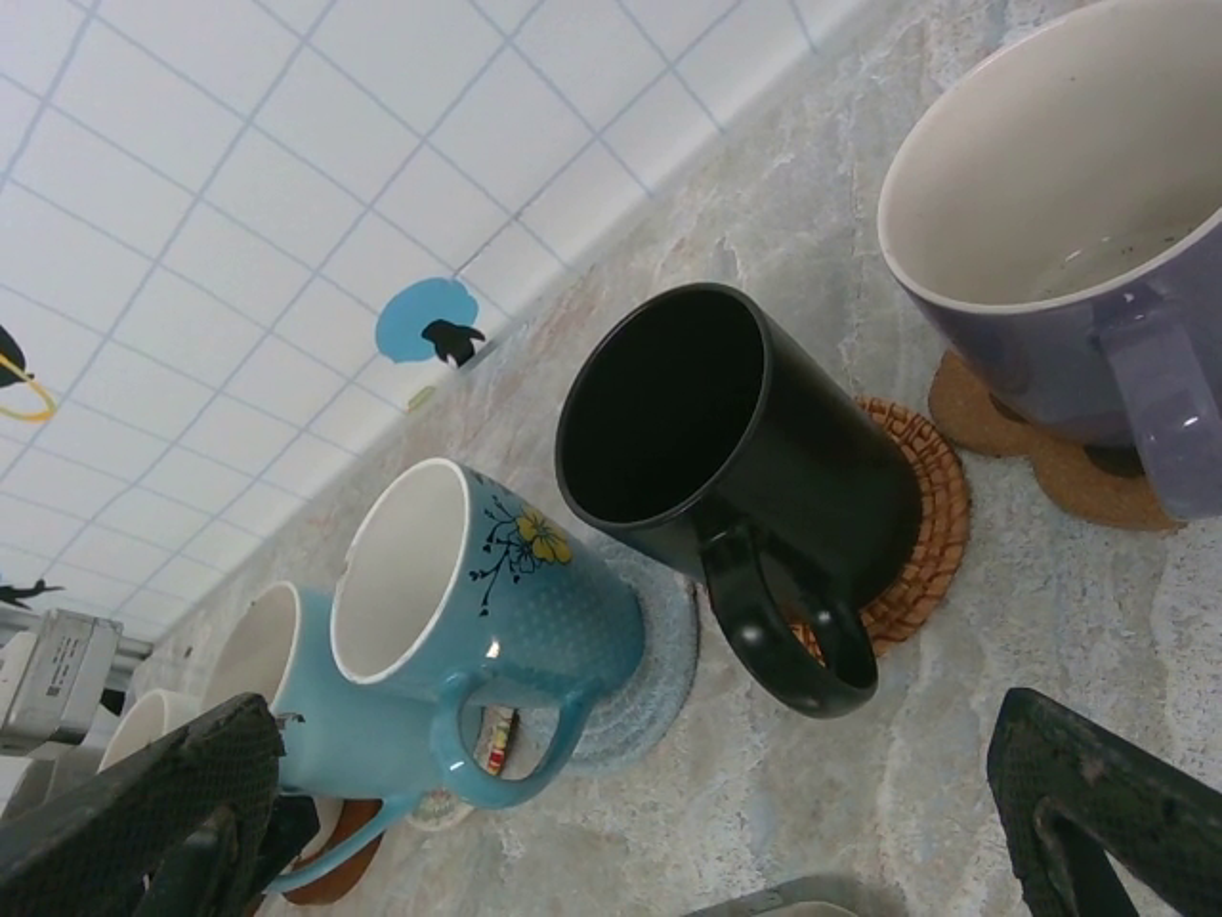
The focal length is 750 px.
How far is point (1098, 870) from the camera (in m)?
0.080
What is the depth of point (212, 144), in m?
0.439
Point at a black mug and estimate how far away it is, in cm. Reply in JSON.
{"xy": [711, 447], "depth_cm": 27.4}
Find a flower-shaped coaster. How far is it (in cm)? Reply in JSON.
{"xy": [1100, 486], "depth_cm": 21.6}
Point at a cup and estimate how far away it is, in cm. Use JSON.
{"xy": [472, 602], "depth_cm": 23.6}
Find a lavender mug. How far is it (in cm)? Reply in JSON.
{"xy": [1051, 205], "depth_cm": 22.1}
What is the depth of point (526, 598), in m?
0.251
